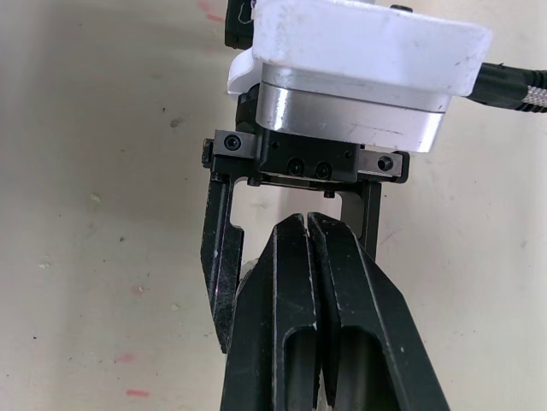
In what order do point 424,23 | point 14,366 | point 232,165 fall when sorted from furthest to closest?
point 14,366 > point 232,165 > point 424,23

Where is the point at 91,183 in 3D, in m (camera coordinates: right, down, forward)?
(-0.101, -0.012, 0.184)

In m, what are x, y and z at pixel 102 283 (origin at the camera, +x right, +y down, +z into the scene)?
(-0.093, 0.042, 0.179)

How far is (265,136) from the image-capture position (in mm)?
104

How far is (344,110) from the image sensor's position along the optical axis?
0.075m

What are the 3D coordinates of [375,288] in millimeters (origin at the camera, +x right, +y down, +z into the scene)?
(20, 16, 65)

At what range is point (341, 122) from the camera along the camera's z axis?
3.01 inches

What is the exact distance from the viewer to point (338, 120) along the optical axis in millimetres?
76

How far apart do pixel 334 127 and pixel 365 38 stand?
0.066 feet

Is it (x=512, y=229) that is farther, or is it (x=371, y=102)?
(x=512, y=229)

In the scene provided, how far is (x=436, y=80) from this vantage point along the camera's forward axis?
2.58 inches

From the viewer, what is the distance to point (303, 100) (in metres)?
0.074

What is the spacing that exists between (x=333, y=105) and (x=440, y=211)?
180 millimetres

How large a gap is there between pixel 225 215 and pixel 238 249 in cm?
1.3

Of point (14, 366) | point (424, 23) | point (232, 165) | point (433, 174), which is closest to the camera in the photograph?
point (424, 23)

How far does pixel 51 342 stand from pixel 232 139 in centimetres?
15.0

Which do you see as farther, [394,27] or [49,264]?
[49,264]

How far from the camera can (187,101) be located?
0.198m

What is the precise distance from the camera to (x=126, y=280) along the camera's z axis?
0.181 m

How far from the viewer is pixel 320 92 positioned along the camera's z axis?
7.2cm

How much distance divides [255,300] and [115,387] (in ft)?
0.521

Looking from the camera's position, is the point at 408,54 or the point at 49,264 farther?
the point at 49,264
